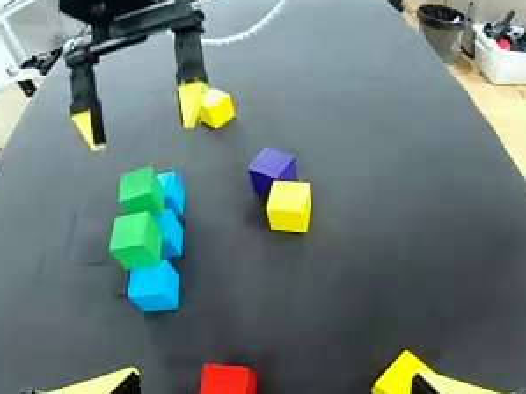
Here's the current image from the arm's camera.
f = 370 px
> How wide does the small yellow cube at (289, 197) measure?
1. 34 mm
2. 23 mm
1. 34 mm
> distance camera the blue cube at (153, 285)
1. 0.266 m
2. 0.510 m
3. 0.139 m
1. 0.266 m
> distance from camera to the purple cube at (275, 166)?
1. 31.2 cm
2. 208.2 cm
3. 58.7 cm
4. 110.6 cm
1. 31.2 cm
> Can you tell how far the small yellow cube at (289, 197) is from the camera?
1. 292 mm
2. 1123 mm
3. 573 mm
1. 292 mm
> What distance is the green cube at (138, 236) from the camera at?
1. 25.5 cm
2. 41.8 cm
1. 25.5 cm
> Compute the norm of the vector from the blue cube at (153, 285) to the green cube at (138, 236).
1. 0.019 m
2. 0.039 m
2. 0.039 m
